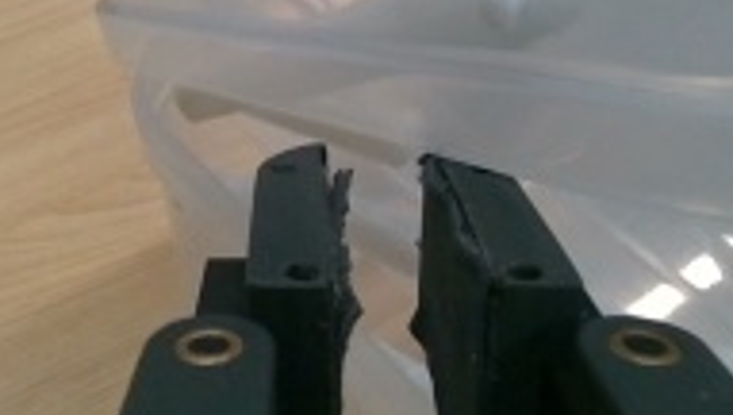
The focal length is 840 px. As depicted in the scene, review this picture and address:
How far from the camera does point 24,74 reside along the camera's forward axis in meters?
0.33

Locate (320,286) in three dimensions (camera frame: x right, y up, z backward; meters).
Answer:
(-0.005, -0.007, -0.078)

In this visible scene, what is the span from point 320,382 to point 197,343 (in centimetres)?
1.3

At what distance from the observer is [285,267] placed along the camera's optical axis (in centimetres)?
8.1

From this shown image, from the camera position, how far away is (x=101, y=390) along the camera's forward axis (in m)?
0.25

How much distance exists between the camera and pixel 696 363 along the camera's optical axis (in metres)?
0.07

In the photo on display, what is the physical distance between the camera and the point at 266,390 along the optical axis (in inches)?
2.61

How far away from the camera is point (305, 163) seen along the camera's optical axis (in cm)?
10.9

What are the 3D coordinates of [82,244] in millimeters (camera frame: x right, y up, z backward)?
(-100, -13, -284)

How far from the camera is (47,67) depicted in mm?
339

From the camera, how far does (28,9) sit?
36.2 centimetres

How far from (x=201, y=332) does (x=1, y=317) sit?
0.713ft

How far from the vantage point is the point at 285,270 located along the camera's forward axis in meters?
0.08

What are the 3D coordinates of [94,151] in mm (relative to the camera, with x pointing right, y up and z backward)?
(-105, 21, -312)
